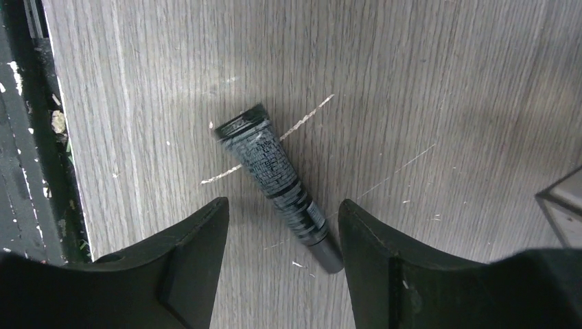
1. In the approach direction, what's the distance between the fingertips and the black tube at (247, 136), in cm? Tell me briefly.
Around 1.5 centimetres forward.
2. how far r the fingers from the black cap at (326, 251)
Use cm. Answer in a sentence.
The black cap at (326, 251) is 4.0 centimetres away.
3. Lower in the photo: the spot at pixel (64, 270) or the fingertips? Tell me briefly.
In the photo, the spot at pixel (64, 270) appears lower than the fingertips.
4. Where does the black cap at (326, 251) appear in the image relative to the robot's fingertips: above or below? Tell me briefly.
In the image, the black cap at (326, 251) is below the robot's fingertips.
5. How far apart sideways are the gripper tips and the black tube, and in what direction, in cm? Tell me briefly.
1.5 centimetres to the left, more or less.
